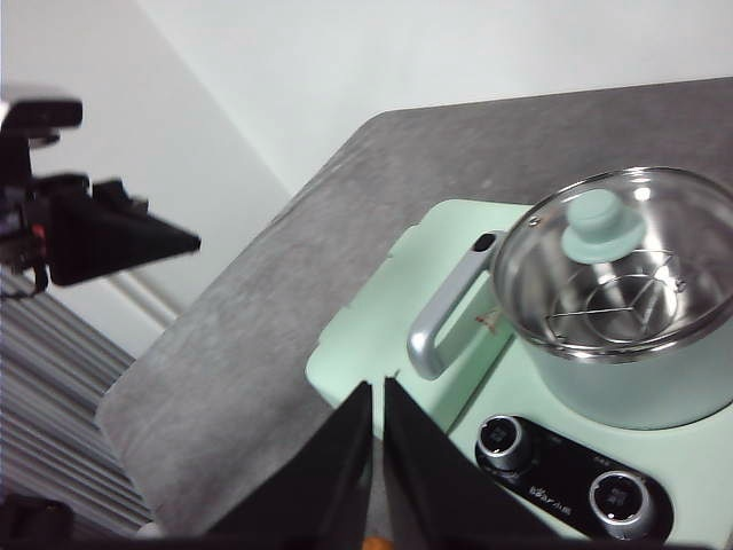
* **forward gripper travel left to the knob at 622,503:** 12.5 cm
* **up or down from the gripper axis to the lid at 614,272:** down
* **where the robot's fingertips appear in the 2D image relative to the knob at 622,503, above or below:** above
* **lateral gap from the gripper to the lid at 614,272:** right by 17.2 cm
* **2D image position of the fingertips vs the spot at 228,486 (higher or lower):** higher
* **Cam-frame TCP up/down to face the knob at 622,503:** down
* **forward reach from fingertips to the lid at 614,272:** 24.4 cm
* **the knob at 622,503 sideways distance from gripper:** right by 14.1 cm
